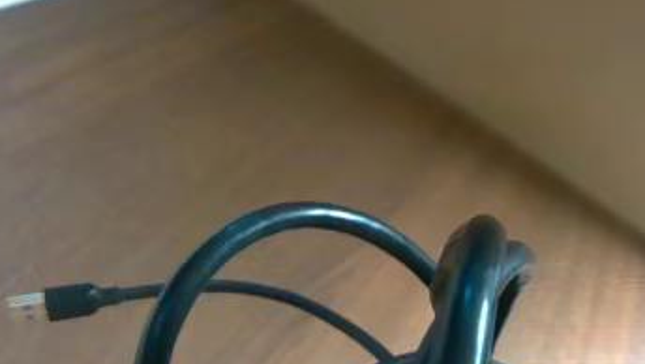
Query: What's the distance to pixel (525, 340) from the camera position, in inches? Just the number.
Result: 22.2
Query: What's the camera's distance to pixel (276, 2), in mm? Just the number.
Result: 855
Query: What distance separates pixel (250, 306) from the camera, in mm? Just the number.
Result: 492
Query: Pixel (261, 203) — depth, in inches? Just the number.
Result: 22.8
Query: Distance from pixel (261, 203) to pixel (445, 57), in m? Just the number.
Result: 0.380
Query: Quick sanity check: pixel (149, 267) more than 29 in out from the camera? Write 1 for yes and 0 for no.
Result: 0
